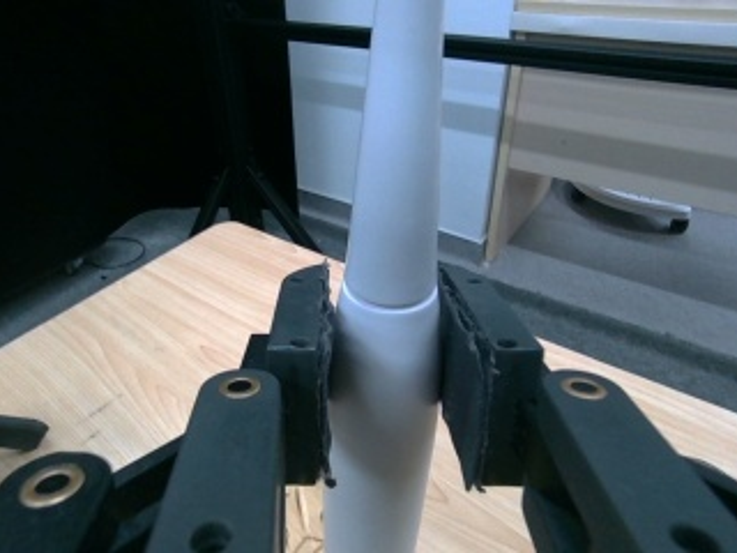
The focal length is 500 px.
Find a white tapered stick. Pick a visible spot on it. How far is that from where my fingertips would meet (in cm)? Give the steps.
Where the fingertips would meet: pixel (377, 305), depth: about 11.2 cm
White tapered stick: pixel (388, 342), depth: about 8.7 cm
Forward = object depth - fingertip depth = 8.7 - 11.2 = -2.5 cm
Right of the fingertips: about 0.0 cm
Down from the fingertips: about 0.5 cm
Distance = sqrt(forward^2 + right^2 + down^2) = sqrt((-2.5)^2 + 0.0^2 + 0.5^2) = 2.5 cm
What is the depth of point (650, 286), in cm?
142.8
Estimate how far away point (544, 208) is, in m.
1.816
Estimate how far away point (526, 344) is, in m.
0.074
